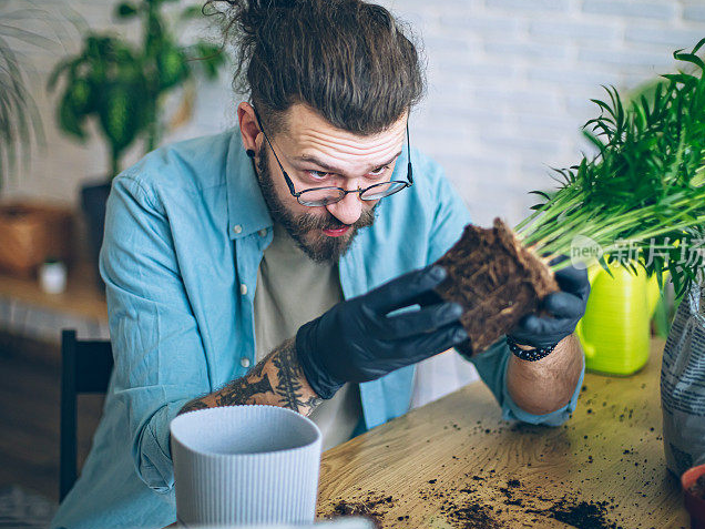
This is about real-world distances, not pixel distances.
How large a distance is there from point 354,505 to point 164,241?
1.83 ft

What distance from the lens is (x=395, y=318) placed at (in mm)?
929

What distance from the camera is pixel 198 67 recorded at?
9.38ft

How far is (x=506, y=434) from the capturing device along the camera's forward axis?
1216 mm

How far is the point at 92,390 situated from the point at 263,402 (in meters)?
0.50

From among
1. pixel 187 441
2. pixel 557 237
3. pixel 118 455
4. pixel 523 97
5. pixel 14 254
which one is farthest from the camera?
pixel 14 254

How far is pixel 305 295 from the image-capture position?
145 centimetres

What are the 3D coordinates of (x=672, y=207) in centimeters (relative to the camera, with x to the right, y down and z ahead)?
(40, -7, 93)

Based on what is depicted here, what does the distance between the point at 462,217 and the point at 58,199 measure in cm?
264

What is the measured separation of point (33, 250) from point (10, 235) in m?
0.10

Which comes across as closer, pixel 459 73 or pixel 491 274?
pixel 491 274

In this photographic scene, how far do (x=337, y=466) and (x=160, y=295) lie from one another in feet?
1.32

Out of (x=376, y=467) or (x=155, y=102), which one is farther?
(x=155, y=102)

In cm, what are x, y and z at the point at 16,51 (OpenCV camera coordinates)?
(-153, -97, 346)

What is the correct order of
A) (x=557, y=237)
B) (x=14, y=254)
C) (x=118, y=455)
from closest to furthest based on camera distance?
(x=557, y=237) < (x=118, y=455) < (x=14, y=254)

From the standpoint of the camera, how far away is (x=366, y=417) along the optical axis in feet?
4.76

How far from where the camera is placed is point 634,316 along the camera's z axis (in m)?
1.40

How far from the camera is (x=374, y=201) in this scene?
1.25 m

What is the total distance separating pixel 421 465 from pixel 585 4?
5.10 feet

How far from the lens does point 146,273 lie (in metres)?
1.25

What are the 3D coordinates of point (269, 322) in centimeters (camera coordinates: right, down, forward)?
(-16, 11, 145)

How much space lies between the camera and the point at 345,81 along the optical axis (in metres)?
1.11

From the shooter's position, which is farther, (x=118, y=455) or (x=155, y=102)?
(x=155, y=102)
